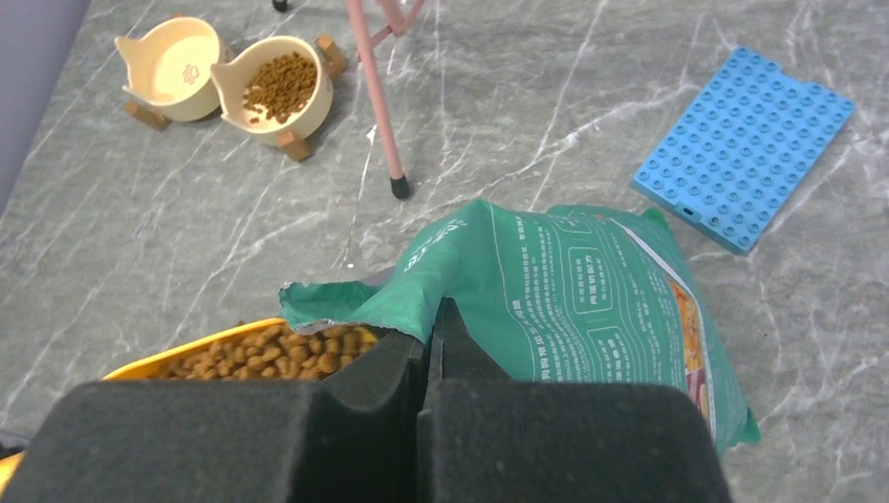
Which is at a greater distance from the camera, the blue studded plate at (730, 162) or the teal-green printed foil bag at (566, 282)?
The blue studded plate
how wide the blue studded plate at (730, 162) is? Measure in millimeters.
127mm
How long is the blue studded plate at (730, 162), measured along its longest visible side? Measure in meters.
0.186m
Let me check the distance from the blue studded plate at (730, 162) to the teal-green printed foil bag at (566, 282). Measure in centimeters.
34.6cm
